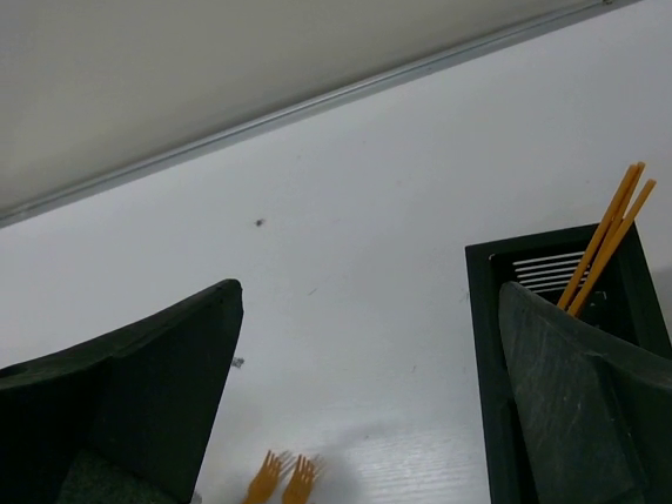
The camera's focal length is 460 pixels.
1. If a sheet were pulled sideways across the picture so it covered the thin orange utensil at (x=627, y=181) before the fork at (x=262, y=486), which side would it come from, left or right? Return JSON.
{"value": "right"}
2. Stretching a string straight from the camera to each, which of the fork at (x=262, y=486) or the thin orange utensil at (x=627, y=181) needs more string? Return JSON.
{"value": "the fork"}
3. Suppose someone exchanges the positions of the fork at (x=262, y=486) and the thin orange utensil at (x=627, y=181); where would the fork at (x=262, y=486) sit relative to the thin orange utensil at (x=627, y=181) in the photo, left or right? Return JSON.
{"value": "right"}
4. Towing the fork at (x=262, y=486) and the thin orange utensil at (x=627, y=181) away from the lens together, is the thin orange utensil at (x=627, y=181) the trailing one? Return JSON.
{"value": "yes"}
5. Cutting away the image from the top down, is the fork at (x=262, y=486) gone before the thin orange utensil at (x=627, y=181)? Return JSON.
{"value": "no"}
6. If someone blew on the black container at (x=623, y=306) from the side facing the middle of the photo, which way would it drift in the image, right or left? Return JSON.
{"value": "right"}
